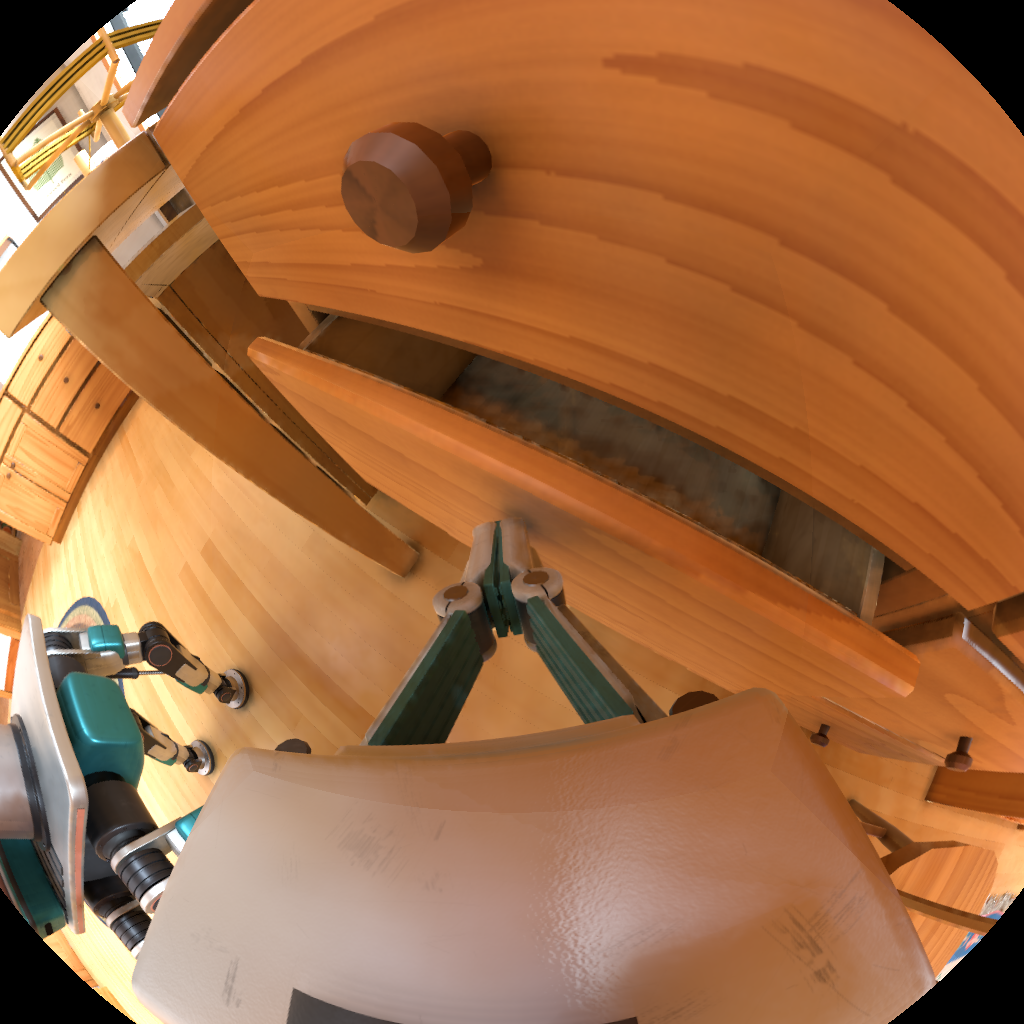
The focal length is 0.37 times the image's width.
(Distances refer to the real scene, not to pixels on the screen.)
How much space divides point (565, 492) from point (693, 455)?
0.863 feet

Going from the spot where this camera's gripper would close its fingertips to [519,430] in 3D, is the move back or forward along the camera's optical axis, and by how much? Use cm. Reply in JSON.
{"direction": "forward", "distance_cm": 20.6}

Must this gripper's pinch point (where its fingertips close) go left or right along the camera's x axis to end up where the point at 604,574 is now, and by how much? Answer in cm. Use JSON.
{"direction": "right", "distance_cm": 4.9}

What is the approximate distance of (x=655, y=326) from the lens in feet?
0.28

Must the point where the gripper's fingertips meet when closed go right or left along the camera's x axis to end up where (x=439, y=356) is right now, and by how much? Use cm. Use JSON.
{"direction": "left", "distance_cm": 7.2}

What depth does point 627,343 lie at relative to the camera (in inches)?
3.82

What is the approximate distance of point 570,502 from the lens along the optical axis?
0.446 feet

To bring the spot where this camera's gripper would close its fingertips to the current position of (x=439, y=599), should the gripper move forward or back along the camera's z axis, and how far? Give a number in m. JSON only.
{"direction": "back", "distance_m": 0.049}

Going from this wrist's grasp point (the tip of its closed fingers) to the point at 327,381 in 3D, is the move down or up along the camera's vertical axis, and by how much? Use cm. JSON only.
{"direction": "up", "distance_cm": 9.0}

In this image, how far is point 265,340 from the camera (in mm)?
212

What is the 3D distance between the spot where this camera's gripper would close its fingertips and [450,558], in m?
0.58

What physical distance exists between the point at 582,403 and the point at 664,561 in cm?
28.7

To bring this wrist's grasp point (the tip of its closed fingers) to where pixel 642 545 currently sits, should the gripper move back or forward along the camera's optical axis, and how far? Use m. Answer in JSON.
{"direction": "back", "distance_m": 0.044}

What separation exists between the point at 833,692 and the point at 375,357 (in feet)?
1.30

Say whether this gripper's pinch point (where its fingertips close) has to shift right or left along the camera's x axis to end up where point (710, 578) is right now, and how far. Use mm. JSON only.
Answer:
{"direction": "right", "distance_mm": 72}

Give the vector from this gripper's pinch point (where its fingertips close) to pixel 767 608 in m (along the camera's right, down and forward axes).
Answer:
(0.093, 0.014, -0.061)

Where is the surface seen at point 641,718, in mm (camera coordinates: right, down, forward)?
(27, 44, 70)

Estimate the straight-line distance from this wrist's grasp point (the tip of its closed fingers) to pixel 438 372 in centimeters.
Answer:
28.0

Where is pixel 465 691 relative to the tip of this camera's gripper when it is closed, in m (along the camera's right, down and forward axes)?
(-0.010, 0.035, -0.064)

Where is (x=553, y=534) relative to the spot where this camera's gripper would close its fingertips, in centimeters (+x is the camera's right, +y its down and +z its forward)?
(2.3, -1.0, 0.1)
